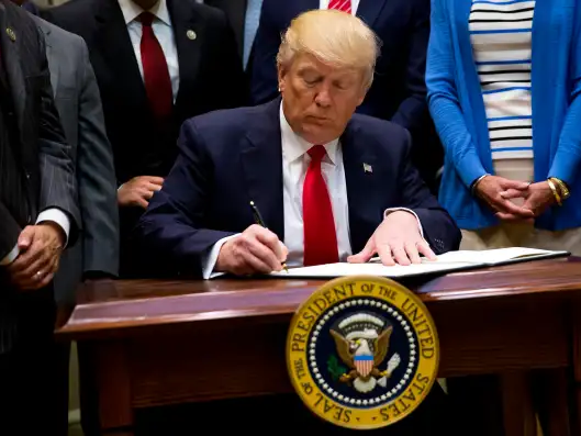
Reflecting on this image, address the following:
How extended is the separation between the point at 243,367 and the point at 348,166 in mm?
865

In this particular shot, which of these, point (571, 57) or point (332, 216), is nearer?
point (332, 216)

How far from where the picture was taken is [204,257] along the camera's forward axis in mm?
1999

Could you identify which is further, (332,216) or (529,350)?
(332,216)

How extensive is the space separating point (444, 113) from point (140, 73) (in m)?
0.90

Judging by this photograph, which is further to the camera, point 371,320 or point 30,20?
point 30,20

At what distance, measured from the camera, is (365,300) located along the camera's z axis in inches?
60.8

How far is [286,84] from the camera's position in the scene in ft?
7.49

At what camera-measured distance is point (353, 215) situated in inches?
89.8

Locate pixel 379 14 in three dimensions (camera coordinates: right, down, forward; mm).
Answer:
(270, -616, 2902)

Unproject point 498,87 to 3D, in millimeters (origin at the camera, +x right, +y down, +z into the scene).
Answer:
(593, -374, 2737)

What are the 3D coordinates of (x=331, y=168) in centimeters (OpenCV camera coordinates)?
(10, -12, 233)

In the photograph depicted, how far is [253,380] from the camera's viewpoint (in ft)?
5.20

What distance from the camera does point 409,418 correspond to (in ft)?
6.80

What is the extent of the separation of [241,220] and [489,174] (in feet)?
2.75

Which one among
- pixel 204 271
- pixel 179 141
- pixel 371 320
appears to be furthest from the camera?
pixel 179 141

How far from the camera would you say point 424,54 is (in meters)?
2.95

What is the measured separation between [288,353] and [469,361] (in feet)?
1.10

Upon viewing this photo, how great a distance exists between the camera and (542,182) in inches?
104

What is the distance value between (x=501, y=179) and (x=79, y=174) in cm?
116

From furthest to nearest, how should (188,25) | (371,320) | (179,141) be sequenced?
(188,25) > (179,141) > (371,320)

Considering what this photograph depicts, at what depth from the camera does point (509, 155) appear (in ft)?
8.93

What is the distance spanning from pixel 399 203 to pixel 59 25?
47.3 inches
